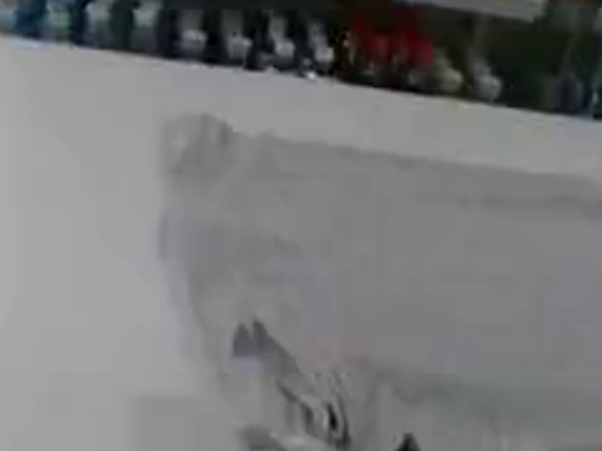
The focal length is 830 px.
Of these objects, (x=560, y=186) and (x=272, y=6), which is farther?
(x=272, y=6)

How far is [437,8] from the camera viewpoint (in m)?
1.512

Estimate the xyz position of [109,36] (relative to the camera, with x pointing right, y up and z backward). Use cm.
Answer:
(-29.8, 29.1, -129.4)

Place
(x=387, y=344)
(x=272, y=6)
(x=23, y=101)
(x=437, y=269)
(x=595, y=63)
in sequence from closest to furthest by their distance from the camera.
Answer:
1. (x=387, y=344)
2. (x=437, y=269)
3. (x=23, y=101)
4. (x=595, y=63)
5. (x=272, y=6)

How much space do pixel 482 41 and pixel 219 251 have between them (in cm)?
129.2

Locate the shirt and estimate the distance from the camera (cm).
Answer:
(598, 316), 35.7 cm

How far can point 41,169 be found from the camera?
1.310 feet

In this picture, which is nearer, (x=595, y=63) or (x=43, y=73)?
(x=43, y=73)

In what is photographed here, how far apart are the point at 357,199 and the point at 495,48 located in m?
1.191

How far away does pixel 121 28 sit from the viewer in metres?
1.307

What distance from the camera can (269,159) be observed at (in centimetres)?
44.6

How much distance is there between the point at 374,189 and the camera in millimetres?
432

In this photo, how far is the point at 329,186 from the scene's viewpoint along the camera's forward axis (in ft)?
1.394

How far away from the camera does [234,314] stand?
1.028 feet

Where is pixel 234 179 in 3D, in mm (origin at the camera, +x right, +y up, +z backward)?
(-34, 23, -420)

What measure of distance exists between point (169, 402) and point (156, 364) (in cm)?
2.0

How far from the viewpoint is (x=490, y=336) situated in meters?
0.320

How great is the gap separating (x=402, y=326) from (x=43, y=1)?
1.227 m
